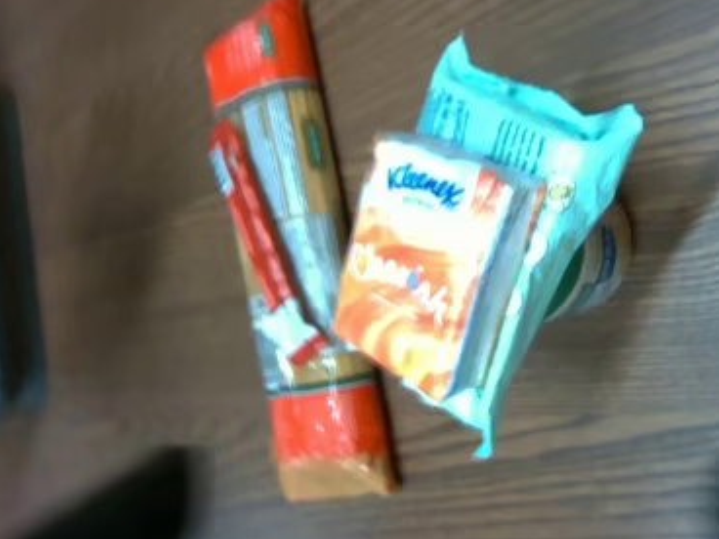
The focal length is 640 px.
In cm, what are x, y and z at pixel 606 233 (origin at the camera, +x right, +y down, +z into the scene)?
(10.1, -1.5, 24.7)

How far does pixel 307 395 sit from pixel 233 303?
12.1 cm

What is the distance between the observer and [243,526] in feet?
1.57

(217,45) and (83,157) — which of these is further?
(83,157)

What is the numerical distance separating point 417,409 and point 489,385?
0.16 meters

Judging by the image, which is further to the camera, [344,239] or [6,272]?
[6,272]

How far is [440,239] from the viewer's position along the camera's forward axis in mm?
187

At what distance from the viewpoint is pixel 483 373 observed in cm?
20.8

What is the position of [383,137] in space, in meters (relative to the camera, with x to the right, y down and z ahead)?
(0.008, -0.042, 0.200)

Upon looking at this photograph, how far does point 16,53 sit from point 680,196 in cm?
67.9

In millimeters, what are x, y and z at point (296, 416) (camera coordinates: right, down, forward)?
(-36, 87, 389)

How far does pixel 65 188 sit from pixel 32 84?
0.12m

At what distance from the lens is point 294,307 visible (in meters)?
0.37

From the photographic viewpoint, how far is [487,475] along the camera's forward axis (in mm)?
333

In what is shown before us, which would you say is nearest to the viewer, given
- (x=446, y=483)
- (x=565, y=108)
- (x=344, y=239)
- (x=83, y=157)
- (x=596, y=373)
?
(x=565, y=108)

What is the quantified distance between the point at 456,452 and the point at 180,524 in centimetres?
27.3

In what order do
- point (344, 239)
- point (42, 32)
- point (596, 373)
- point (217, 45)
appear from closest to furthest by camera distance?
point (596, 373), point (344, 239), point (217, 45), point (42, 32)

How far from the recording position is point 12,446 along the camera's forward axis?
2.430 feet

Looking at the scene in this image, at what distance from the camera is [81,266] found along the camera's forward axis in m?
0.62

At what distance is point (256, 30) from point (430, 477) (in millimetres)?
282

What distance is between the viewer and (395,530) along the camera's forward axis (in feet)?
1.25

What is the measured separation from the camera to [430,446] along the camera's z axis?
358mm

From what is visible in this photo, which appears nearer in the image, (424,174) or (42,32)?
(424,174)
